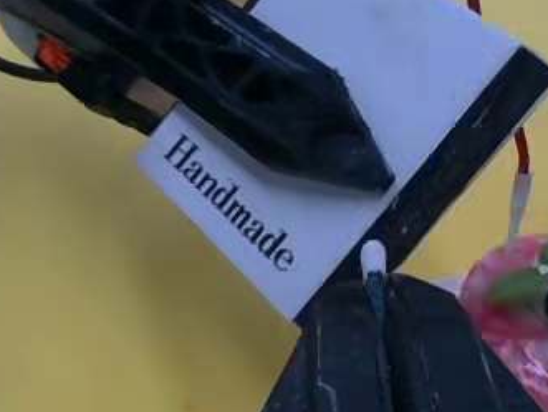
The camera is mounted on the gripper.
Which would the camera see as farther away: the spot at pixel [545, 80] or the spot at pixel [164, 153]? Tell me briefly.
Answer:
The farther one is the spot at pixel [164, 153].
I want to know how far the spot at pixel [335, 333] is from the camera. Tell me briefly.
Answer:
Depth: 74mm.
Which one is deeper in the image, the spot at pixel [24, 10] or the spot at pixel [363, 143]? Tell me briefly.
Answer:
The spot at pixel [24, 10] is further away.
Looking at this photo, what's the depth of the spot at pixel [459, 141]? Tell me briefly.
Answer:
Maybe 145mm.
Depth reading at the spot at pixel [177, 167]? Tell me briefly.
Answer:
Approximately 172mm.
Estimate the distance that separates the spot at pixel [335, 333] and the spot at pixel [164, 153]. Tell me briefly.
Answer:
I'd say 111mm.
